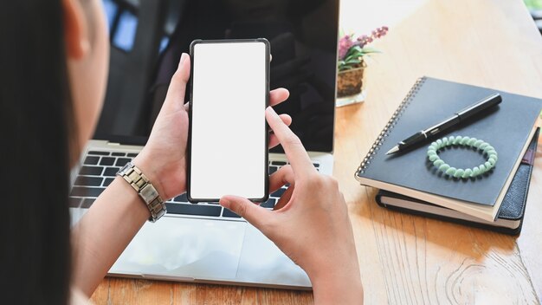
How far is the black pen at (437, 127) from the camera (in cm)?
90.2
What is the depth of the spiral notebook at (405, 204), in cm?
82.4
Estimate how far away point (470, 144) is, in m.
0.848
